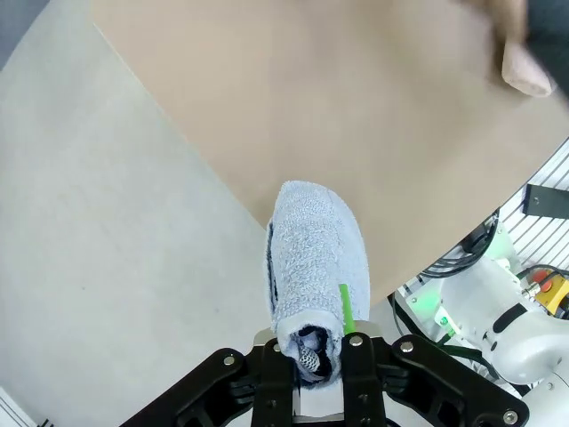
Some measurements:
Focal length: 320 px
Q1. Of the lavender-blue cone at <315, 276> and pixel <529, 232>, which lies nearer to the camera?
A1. the lavender-blue cone at <315, 276>

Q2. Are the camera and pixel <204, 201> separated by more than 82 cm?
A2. yes

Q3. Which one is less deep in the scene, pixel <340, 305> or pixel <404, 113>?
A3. pixel <340, 305>

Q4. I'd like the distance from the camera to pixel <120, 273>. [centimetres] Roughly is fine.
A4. 140 cm

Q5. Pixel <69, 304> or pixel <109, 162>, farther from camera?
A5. pixel <69, 304>

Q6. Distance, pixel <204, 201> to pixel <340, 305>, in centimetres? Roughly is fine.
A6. 121 cm

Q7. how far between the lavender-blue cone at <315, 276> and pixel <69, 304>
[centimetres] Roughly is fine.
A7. 187 cm

